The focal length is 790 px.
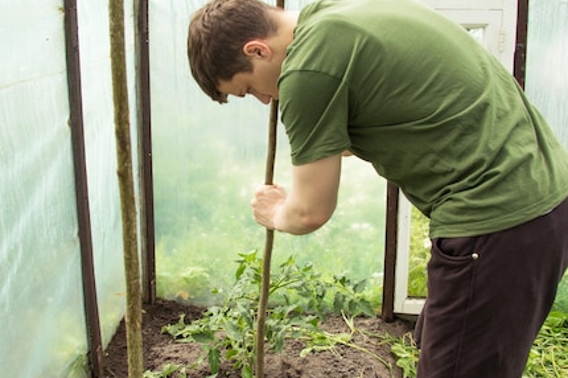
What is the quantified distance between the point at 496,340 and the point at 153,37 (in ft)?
7.94

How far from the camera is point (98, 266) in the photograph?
3.50 metres

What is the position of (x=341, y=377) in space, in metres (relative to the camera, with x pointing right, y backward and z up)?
(0.23, -3.17, -0.76)

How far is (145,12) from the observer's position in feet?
12.1

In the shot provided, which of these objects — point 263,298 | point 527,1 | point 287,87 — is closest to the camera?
point 287,87

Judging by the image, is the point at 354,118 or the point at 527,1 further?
the point at 527,1

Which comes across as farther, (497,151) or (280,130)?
(280,130)

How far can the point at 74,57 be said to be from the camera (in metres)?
3.03

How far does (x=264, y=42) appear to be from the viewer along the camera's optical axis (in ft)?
6.10

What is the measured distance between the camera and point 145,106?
381cm

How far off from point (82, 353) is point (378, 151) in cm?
193

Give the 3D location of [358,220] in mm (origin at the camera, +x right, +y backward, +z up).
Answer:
(361, -3818, -150)

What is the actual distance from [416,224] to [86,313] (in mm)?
1650

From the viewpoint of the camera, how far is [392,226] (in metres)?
3.70

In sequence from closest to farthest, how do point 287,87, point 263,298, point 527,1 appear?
point 287,87 → point 263,298 → point 527,1

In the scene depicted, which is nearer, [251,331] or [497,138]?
[497,138]

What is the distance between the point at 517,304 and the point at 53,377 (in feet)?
6.26

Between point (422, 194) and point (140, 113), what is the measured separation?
2162mm

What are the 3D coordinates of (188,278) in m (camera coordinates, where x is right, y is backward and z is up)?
(-0.49, -4.05, -0.46)

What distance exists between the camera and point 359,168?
3.75 metres

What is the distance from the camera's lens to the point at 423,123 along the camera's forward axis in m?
1.81

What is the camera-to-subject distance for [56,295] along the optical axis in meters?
3.04

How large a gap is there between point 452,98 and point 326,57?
0.31m
